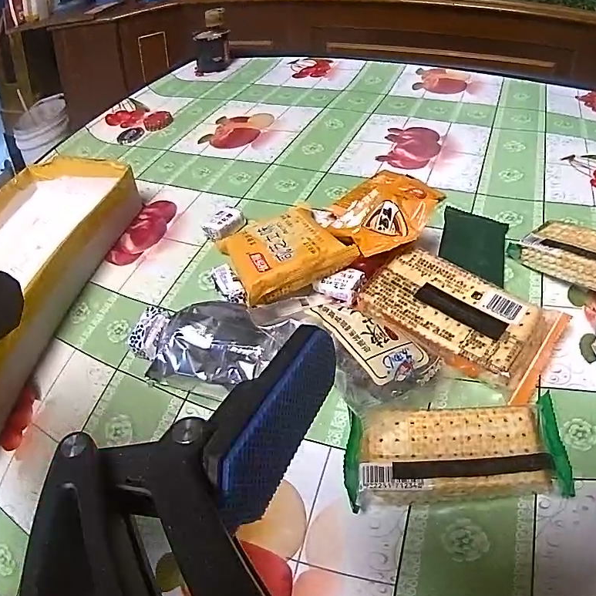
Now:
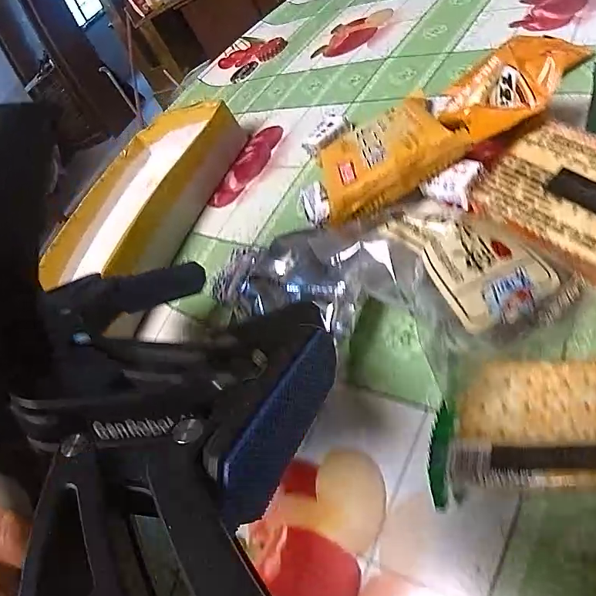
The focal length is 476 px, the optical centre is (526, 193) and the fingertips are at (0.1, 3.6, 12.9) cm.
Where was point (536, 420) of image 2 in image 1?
[420, 447]
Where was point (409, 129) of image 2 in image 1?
[308, 236]
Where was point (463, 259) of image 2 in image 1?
[369, 337]
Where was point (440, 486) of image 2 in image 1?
[355, 494]
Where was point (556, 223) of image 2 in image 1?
[423, 321]
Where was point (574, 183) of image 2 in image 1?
[435, 294]
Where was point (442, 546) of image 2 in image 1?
[355, 543]
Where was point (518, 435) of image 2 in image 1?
[409, 456]
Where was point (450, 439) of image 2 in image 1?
[359, 461]
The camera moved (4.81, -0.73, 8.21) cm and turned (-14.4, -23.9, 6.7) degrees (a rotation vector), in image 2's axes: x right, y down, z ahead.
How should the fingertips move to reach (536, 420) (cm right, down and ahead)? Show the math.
Same point in image 1: (420, 447)
Lens distortion: too large to triangulate
Estimated depth ≈ 14.2 cm
Right of the camera ≈ 0.3 cm
Down from the camera ≈ 7.4 cm
From the fingertips = (right, down, depth) − fingertips = (0.3, 7.4, 14.2) − (0.1, 3.6, 12.9) = (0.2, 3.8, 1.3) cm
Between the fingers? no
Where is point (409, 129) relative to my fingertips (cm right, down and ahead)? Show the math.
Same point in image 1: (308, 236)
Lens distortion: too large to triangulate
Estimated depth ≈ 24.6 cm
Right of the camera ≈ -6.3 cm
Down from the camera ≈ -3.4 cm
From the fingertips = (right, down, depth) − fingertips = (-6.3, -3.4, 24.6) − (0.1, 3.6, 12.9) = (-6.4, -7.0, 11.7) cm
Between the fingers? no
